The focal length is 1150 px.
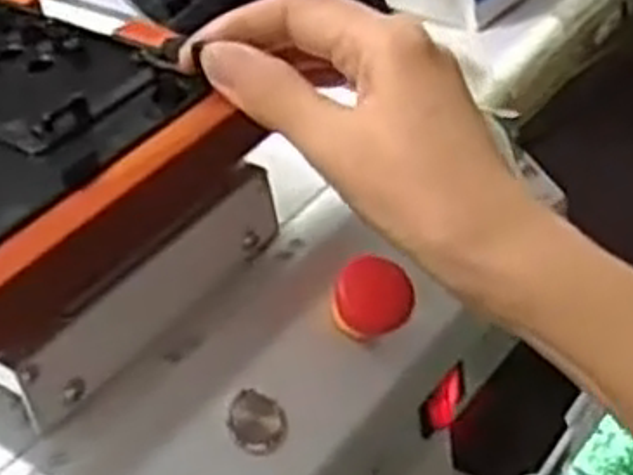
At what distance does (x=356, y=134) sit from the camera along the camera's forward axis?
1.203 ft

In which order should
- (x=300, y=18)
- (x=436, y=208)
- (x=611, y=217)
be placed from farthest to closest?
(x=611, y=217)
(x=300, y=18)
(x=436, y=208)

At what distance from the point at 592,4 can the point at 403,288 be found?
0.50 m

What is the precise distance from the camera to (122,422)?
1.267 ft

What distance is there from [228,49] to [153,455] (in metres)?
0.14

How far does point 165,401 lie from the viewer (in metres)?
0.39

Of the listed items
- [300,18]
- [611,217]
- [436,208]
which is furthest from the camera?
[611,217]

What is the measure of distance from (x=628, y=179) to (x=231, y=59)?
895mm

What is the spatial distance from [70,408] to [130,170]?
3.14 inches

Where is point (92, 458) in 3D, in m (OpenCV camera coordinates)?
(-0.071, 0.070, 0.375)

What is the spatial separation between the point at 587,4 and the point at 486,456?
1.134ft

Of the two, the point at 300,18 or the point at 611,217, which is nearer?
the point at 300,18

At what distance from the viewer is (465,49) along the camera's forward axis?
0.79 m

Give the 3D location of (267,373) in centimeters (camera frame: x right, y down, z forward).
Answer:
(-1.7, 4.8, 41.1)

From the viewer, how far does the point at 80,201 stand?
374mm

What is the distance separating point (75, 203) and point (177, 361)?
0.07 metres

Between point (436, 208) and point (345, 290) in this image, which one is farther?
point (345, 290)

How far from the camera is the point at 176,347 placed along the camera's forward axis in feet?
1.33

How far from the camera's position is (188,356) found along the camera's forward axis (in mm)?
404

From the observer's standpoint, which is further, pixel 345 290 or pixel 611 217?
pixel 611 217

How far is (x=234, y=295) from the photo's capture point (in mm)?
421

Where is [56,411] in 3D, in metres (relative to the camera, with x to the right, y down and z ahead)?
(-0.083, 0.056, 0.381)

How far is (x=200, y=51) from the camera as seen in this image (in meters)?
0.41
